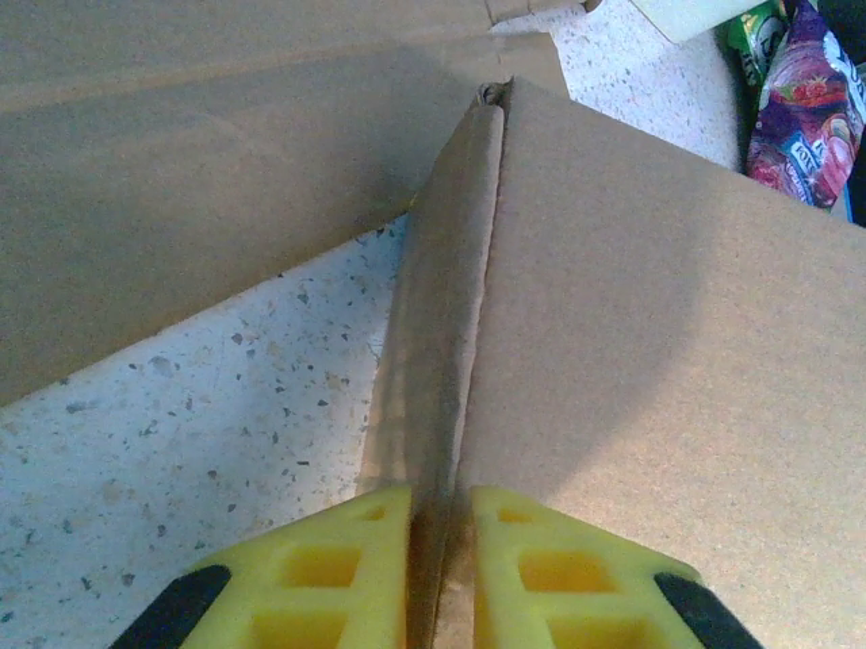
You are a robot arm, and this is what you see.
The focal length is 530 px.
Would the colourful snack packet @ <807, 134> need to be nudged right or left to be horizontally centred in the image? left
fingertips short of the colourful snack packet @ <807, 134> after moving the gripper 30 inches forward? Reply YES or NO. NO
